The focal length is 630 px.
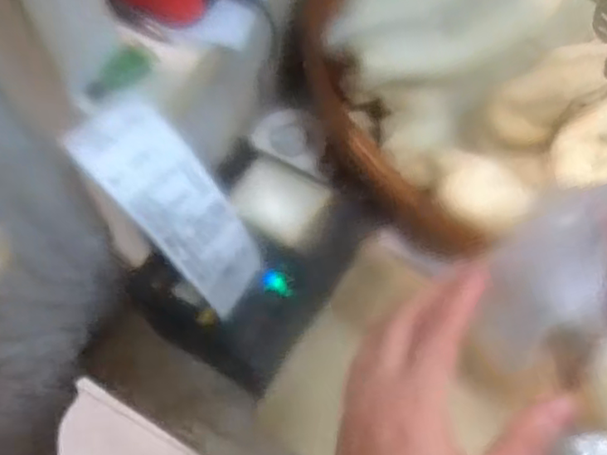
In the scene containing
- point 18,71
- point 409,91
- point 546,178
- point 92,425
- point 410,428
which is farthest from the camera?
point 92,425

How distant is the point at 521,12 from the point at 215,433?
48.0cm

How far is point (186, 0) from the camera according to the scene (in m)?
0.419

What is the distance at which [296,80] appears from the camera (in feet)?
2.112

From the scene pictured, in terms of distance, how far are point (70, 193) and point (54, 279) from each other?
82mm

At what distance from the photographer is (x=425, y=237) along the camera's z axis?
52.2cm

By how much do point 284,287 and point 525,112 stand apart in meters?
0.258

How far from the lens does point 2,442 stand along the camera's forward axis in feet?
1.634

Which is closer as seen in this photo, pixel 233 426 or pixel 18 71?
pixel 18 71

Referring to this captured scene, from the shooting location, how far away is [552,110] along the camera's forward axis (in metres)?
0.545

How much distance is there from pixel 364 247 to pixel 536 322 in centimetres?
27.1

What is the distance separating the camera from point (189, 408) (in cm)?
55.5

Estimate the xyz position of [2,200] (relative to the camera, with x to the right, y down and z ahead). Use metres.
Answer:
(-0.192, -0.017, 0.401)

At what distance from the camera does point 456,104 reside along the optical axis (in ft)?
1.912

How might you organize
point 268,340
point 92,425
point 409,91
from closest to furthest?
point 268,340, point 409,91, point 92,425

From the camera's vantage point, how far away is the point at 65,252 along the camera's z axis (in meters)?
0.497

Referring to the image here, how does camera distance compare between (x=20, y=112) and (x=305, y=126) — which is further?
(x=305, y=126)

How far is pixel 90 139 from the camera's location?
376 mm

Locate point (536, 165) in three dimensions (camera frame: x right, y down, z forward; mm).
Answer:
(202, -54, 544)

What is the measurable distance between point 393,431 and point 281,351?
0.808 feet

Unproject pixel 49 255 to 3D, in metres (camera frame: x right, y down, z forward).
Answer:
(-0.192, 0.021, 0.475)

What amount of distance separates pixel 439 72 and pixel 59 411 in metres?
0.458

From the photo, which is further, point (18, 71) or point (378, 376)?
point (18, 71)
